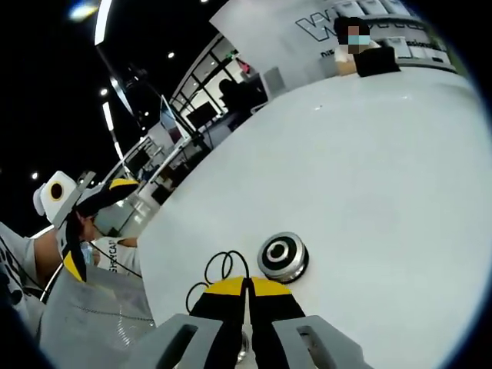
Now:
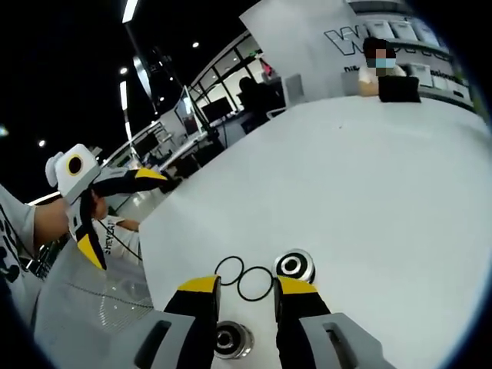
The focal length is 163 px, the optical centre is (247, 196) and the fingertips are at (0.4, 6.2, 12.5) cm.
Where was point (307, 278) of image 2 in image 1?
[298, 264]
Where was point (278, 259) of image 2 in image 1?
[263, 247]
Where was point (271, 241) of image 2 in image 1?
[261, 230]
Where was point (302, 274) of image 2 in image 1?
[291, 260]
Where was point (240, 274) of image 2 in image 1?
[229, 270]
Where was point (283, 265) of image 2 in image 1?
[268, 253]
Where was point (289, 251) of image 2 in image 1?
[275, 236]
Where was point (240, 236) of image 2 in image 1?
[228, 230]
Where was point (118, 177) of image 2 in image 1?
[96, 193]
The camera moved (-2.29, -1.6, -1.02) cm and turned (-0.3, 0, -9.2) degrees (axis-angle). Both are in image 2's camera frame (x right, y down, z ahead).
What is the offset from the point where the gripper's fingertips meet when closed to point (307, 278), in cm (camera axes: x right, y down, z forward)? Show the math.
In image 1: (298, 264)
Lens distortion: too large to triangulate
Depth ≈ 12.8 cm
Right of the camera ≈ 5.5 cm
Down from the camera ≈ 7.4 cm
From the fingertips = (right, down, depth) − fingertips = (5.5, 7.4, 12.8) − (0.4, 6.2, 12.5) = (5.1, 1.2, 0.3) cm
Is that point where the fingertips would close? no
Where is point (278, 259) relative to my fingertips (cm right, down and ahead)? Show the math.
In image 1: (263, 247)
Lens distortion: too large to triangulate
Depth ≈ 15.6 cm
Right of the camera ≈ 3.2 cm
Down from the camera ≈ 6.4 cm
From the fingertips = (right, down, depth) − fingertips = (3.2, 6.4, 15.6) − (0.4, 6.2, 12.5) = (2.8, 0.2, 3.1) cm
Is that point where the fingertips would close? no
